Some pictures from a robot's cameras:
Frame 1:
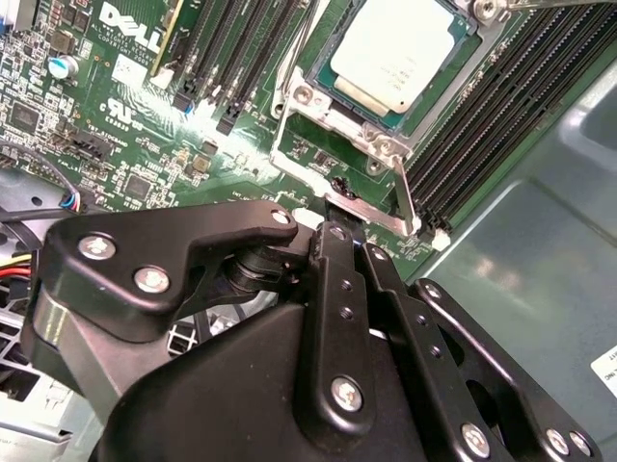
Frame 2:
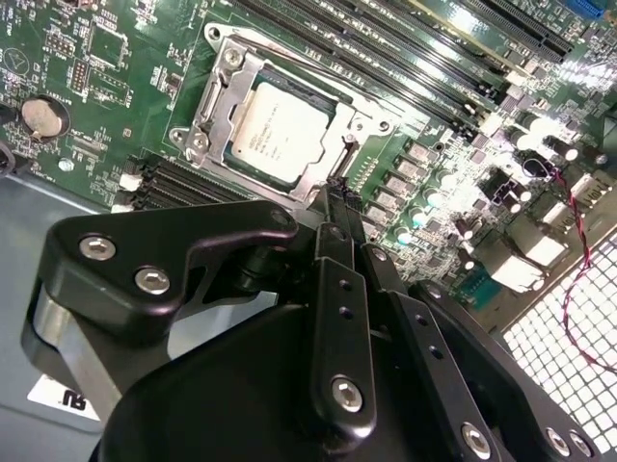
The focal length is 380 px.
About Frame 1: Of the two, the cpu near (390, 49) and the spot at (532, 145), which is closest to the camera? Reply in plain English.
The cpu near (390, 49) is nearer.
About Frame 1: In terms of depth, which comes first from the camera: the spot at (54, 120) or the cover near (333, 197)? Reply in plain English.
The cover near (333, 197) is the nearer one.
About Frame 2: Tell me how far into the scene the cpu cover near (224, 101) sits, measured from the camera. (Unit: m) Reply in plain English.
0.188 m.
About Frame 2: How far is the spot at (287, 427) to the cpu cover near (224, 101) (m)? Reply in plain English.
Close to 0.162 m.
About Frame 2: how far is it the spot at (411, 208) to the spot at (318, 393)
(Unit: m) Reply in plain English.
Close to 0.174 m.
